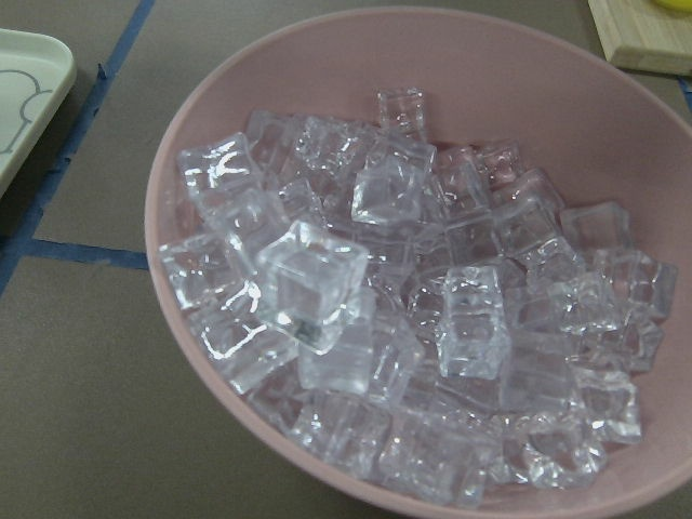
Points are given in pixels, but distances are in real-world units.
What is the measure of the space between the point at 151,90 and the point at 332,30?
0.502ft

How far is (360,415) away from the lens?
6.17 inches

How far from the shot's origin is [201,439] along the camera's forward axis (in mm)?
211

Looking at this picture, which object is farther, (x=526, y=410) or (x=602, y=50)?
(x=602, y=50)

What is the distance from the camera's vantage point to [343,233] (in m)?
0.205

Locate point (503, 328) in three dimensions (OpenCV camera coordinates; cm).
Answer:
(5.7, 2.4, 18.4)

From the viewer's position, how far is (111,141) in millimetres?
290

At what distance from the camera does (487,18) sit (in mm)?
222

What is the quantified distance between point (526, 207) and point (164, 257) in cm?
14.9

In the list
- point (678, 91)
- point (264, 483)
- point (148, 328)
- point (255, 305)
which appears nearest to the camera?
point (255, 305)

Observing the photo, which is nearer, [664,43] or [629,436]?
[629,436]

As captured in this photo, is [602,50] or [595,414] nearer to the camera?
[595,414]

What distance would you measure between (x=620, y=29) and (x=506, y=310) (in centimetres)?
29.7

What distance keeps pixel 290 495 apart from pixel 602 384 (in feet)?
0.416

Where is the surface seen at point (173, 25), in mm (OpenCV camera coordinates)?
(-120, -165, 350)

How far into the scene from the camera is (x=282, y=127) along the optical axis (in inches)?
8.44

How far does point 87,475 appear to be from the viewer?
0.656ft

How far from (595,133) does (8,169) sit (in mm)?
292

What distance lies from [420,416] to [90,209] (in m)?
0.205

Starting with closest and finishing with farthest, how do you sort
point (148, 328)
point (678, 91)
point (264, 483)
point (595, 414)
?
1. point (595, 414)
2. point (264, 483)
3. point (148, 328)
4. point (678, 91)

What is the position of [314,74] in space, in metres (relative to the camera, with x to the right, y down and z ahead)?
(-0.014, -0.083, 0.221)

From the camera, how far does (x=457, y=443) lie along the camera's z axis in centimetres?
15.8

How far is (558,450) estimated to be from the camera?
16.6 centimetres
